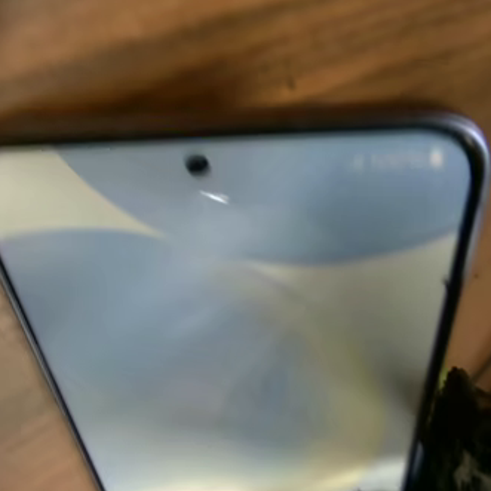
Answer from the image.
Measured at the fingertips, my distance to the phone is 0.036 m.
